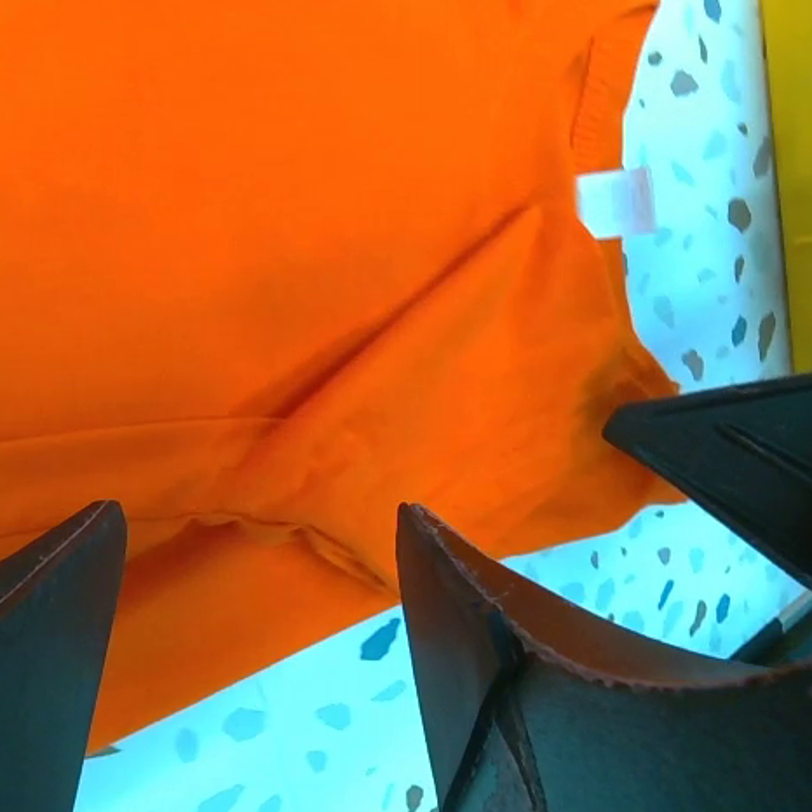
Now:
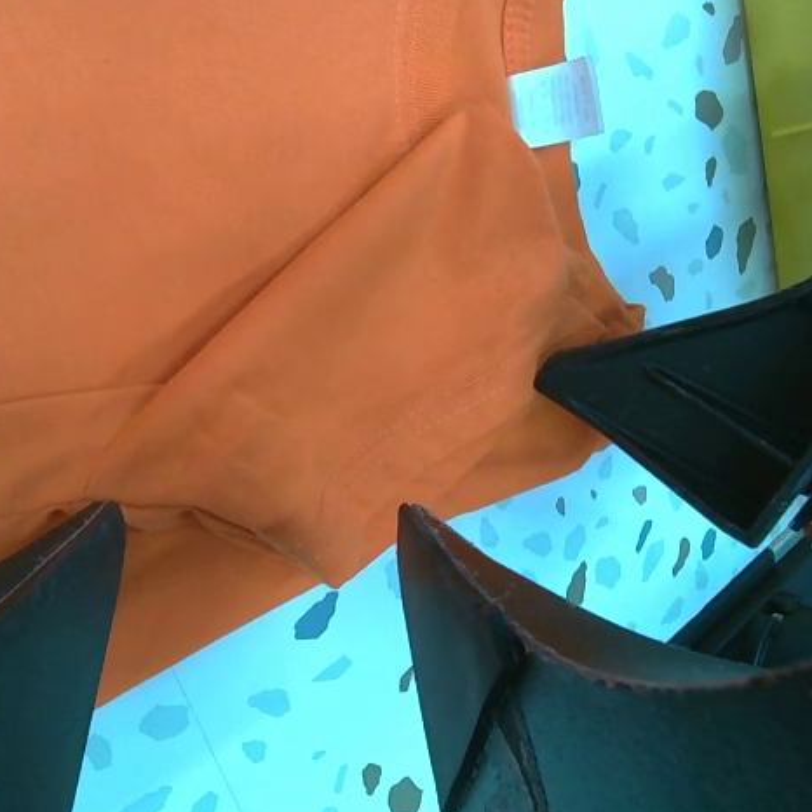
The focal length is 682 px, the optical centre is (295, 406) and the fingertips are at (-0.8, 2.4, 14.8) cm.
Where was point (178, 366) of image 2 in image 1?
[295, 404]
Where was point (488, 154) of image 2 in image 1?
[557, 242]
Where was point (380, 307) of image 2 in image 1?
[460, 366]
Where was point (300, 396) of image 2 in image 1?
[391, 438]
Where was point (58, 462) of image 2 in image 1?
[191, 478]
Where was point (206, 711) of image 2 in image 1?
[280, 718]
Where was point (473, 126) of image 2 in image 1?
[545, 218]
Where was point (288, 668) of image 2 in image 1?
[351, 685]
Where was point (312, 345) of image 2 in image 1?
[405, 395]
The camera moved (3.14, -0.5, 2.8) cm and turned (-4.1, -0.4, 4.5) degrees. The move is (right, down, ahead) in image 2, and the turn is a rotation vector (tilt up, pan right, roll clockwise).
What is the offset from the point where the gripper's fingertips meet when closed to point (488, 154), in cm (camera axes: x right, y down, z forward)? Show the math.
Same point in image 1: (557, 242)
Lens distortion: small
With the camera's turn undone = (557, 242) rotated by (4.1, 0.4, -4.5) degrees = (552, 168)
Shift in x = 552 − 488 = 64 px
Pixels from centre = 552 − 295 = 257 px
Depth = (focal length × move right − pixels from centre × move ahead) ÷ shift = (682 × 3.14 − 257 × 2.8) ÷ 64 = (2141.48 − 719.6) ÷ 64 = 1421.88 ÷ 64 = 22.2 cm
Right of the camera = (x − centre x) × depth ÷ focal length = (488 − 295) × 22.2 ÷ 682 = 6.3 cm
Down from the camera = (y − centre y) × depth ÷ focal length = (154 − 406) × 22.2 ÷ 682 = -8.2 cm
Offset = (right, down, depth) − fingertips = (6.3, -8.2, 22.2) − (-0.8, 2.4, 14.8) = (7.1, -10.6, 7.4) cm
Would the fingertips close on that exact spot? no
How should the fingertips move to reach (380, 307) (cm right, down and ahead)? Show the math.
Same point in image 1: (460, 366)
Lens distortion: small
With the camera's turn undone = (460, 366) rotated by (4.1, 0.4, -4.5) degrees = (461, 303)
Shift in x = 461 − 380 = 81 px
Pixels from centre = 461 − 295 = 166 px
Depth = (focal length × move right − pixels from centre × move ahead) ÷ shift = (682 × 3.14 − 166 × 2.8) ÷ 81 = (2141.48 − 464.8) ÷ 81 = 1676.68 ÷ 81 = 20.7 cm
Right of the camera = (x − centre x) × depth ÷ focal length = (380 − 295) × 20.7 ÷ 682 = 2.6 cm
Down from the camera = (y − centre y) × depth ÷ focal length = (307 − 406) × 20.7 ÷ 682 = -3.0 cm
Offset = (right, down, depth) − fingertips = (2.6, -3.0, 20.7) − (-0.8, 2.4, 14.8) = (3.4, -5.4, 5.9) cm
Would the fingertips close on that exact spot? no
